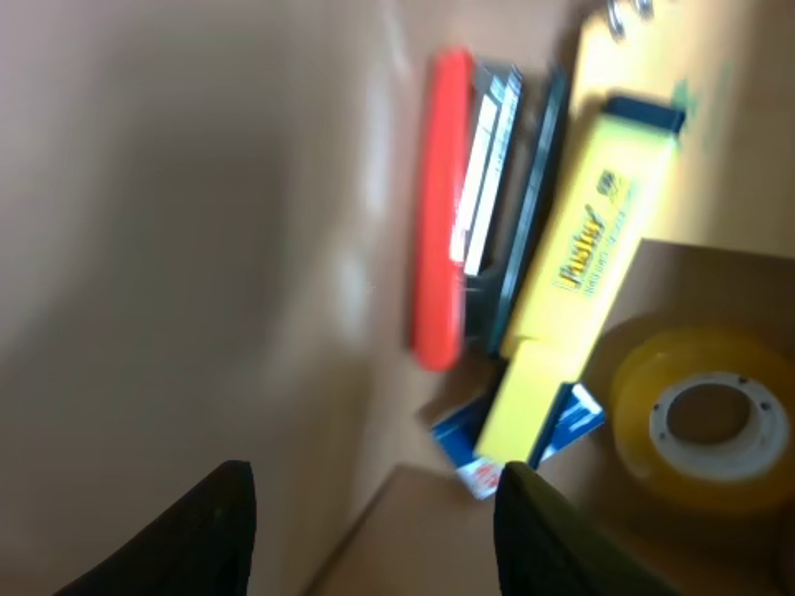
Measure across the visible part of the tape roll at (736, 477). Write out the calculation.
Actual span ≈ 5.6 cm
Opposite edges: (722, 330), (722, 512)
Span in the image = 512 - 330 = 182 px
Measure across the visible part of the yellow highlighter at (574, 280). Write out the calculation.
Actual span ≈ 2.6 cm
Opposite edges: (531, 265), (615, 295)
Span in the image = sqrt((615 - 531)^2 + (295 - 265)^2) = 89 px
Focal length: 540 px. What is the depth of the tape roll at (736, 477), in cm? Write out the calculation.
Distance from the camera = focal length * actual span / span in the image = 540 * 5.6 / 182 = 16.6 cm
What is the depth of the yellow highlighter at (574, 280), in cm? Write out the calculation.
Distance from the camera = focal length * actual span / span in the image = 540 * 2.6 / 89 = 15.8 cm
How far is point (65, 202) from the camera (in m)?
0.265
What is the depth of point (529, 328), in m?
0.161
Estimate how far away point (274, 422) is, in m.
0.241
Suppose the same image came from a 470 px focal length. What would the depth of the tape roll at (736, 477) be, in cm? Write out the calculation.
Distance from the camera = focal length * actual span / span in the image = 470 * 5.6 / 182 = 14.5 cm
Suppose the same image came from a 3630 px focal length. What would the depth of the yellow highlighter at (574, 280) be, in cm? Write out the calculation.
Distance from the camera = focal length * actual span / span in the image = 3630 * 2.6 / 89 = 106.0 cm
